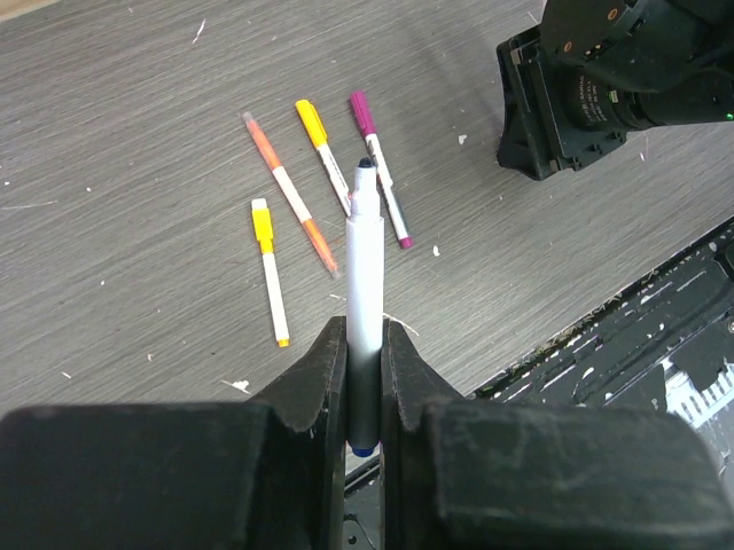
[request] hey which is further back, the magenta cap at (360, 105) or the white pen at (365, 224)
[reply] It would be the magenta cap.
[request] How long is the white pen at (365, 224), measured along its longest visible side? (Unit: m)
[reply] It's about 0.077 m long.
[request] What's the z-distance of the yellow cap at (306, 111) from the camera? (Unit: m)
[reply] Roughly 0.366 m.
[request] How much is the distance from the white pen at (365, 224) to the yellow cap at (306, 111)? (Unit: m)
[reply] Roughly 0.296 m.
